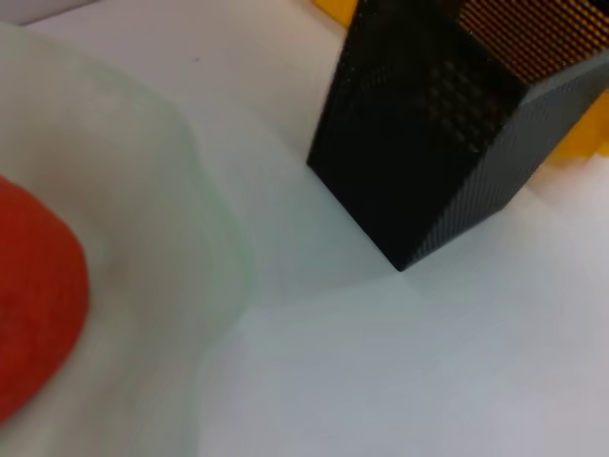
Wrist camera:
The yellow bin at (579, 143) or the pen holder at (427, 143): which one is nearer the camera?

The pen holder.

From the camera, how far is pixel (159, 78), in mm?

Roughly 301 millimetres.

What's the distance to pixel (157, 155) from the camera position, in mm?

Roughly 259 millimetres.

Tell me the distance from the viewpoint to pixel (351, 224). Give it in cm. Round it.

Roughly 27 centimetres.

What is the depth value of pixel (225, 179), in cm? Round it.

Roughly 27 centimetres.

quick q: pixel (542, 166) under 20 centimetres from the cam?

No.

